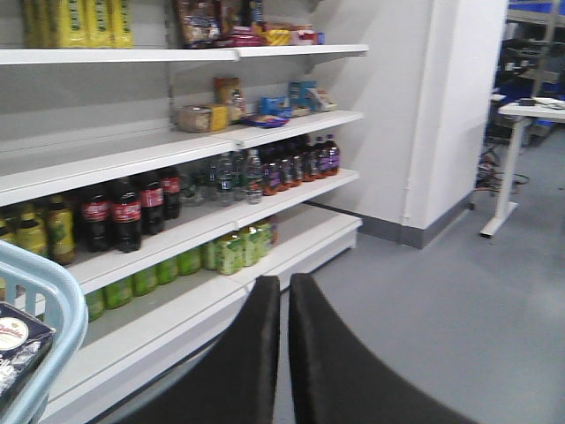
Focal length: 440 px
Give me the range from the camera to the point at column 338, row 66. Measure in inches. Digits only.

92

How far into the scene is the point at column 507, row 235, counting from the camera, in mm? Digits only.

2501

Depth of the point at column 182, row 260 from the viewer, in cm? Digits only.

165

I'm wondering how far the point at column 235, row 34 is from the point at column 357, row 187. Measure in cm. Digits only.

119

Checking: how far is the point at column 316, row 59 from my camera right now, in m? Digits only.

2.28

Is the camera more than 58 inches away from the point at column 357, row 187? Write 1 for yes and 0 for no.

1

